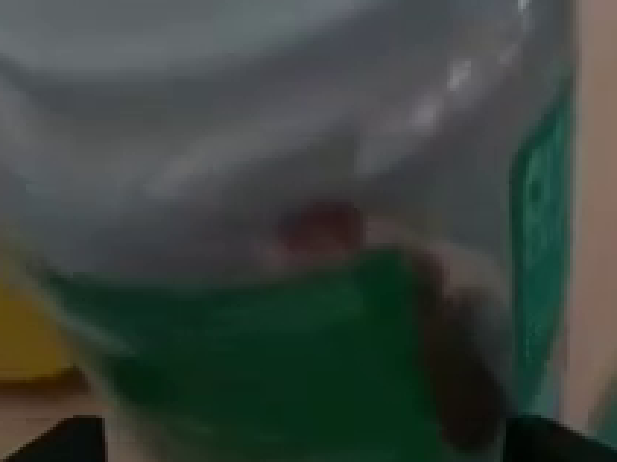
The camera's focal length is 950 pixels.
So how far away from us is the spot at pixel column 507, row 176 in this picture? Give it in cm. Estimated at 9 cm.
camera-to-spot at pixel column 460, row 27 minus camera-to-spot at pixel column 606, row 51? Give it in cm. Around -13 cm, I think.
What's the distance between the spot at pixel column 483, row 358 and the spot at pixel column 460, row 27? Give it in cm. Straight line: 3 cm.
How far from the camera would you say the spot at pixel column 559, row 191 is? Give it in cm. Maybe 10 cm.
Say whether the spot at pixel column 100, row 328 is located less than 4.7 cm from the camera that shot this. no
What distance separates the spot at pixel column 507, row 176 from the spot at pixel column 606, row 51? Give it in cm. roughly 14 cm
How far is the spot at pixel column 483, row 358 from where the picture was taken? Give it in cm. About 10 cm.
